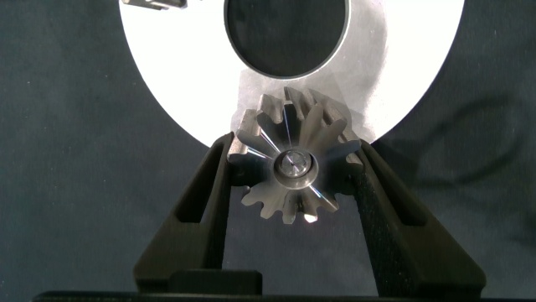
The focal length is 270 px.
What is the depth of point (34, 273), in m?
0.19
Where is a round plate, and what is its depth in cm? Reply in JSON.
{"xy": [377, 74], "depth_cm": 12.0}
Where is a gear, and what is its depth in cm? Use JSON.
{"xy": [293, 156], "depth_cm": 10.6}
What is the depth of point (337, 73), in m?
0.12
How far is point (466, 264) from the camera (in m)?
0.07
